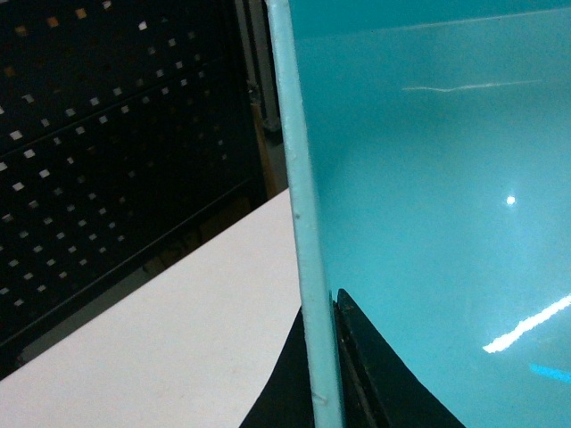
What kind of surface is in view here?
A plain, smooth whitish surface, like a tabletop.
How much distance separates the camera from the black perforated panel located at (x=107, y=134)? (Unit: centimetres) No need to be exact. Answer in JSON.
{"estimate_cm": 59}
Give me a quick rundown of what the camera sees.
A glossy teal-blue object with a pale raised edge fills the right side, very close to the camera, with bright reflections on it. To the left is a plain whitish surface, and behind that a black panel with rows of small square holes. A dark, pointed shape, likely part of the gripper, shows at the bottom.
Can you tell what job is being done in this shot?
Not for certain, but the gripper seems to be at the edge of a glossy blue object, maybe to grasp or move it.
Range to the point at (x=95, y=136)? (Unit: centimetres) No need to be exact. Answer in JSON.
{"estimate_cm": 58}
